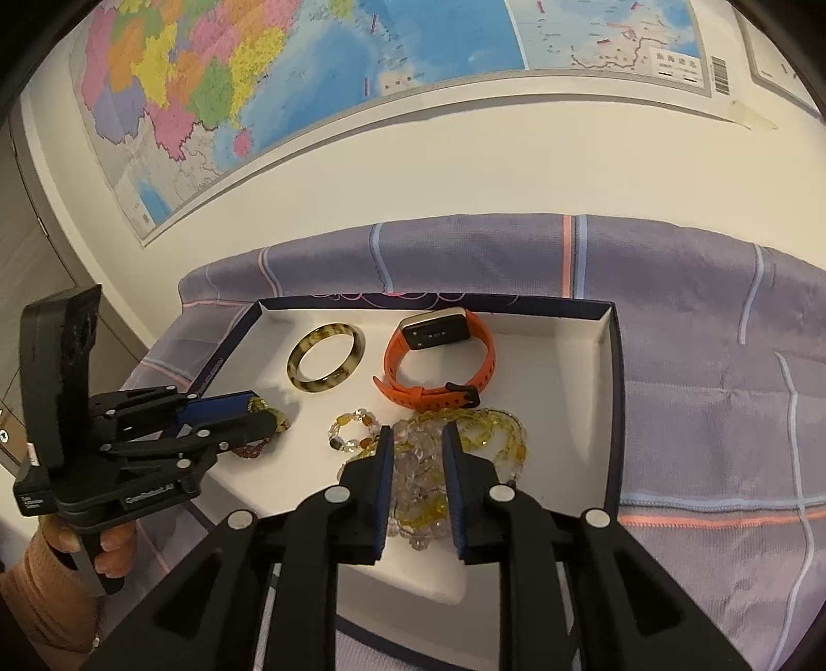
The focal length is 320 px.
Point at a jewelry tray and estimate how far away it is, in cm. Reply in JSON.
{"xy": [557, 378], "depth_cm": 16.5}
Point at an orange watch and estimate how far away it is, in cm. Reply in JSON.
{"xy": [454, 324], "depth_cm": 19.2}
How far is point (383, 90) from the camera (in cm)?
17.2
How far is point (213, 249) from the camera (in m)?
0.40
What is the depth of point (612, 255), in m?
0.19
